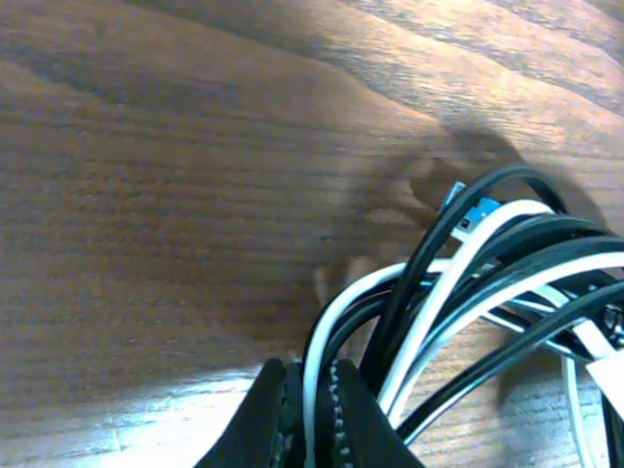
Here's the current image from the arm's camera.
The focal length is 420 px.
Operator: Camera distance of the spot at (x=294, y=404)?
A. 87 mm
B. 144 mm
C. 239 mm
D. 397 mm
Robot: A
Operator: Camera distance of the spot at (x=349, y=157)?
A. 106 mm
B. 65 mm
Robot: A
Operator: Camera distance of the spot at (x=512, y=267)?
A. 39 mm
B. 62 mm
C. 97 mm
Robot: C
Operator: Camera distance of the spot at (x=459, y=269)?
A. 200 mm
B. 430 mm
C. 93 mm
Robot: C
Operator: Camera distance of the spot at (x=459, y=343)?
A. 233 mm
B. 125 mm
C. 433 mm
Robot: B
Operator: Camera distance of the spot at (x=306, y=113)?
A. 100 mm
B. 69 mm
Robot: A
